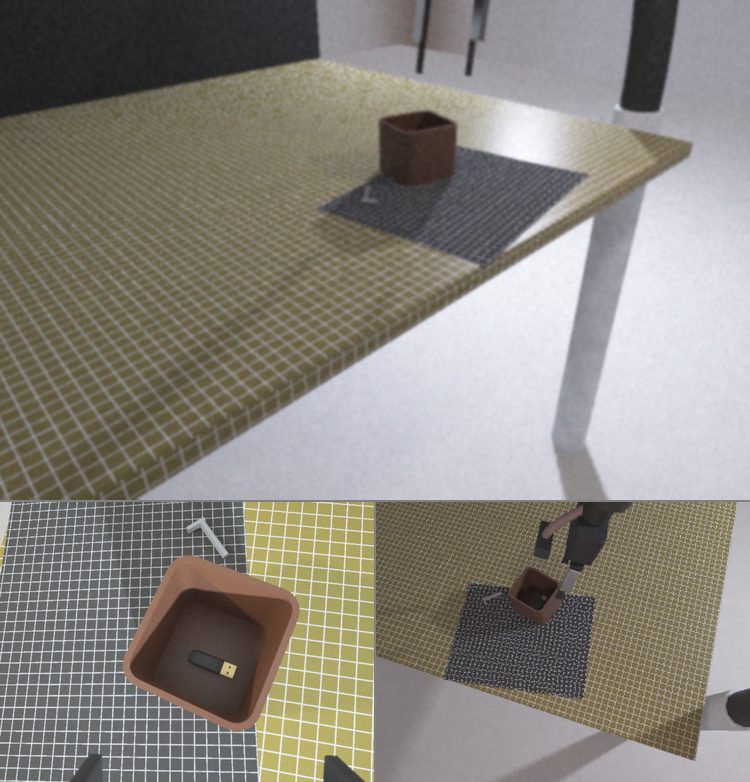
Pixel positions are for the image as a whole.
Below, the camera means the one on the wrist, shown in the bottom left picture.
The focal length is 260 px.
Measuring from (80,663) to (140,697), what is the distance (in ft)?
0.224

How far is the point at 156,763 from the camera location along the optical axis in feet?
0.760

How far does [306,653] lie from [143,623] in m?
0.156

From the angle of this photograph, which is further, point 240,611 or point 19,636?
point 19,636

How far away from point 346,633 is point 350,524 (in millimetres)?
114

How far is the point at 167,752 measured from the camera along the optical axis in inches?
9.17

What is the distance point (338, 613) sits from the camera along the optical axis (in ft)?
0.809

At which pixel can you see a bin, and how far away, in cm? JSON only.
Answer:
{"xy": [216, 628], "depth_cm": 24.9}

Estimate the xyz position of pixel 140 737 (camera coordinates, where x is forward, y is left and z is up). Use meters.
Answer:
(0.237, 0.042, -0.086)

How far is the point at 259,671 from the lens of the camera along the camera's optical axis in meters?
0.202

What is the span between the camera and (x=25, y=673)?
25.9 cm

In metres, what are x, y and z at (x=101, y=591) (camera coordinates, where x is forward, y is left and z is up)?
(0.271, 0.088, 0.052)

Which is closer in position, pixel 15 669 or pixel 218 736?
pixel 218 736

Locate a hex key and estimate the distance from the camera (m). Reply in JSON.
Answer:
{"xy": [209, 535], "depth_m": 0.267}

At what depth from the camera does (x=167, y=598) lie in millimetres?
192

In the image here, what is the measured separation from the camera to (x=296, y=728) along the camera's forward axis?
229mm

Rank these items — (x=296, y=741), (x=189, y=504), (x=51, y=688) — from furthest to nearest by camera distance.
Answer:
1. (x=189, y=504)
2. (x=51, y=688)
3. (x=296, y=741)

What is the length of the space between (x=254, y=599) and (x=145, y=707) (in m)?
0.136

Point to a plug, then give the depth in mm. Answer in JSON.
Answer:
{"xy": [211, 663], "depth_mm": 235}

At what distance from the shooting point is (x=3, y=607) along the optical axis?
27.6 cm
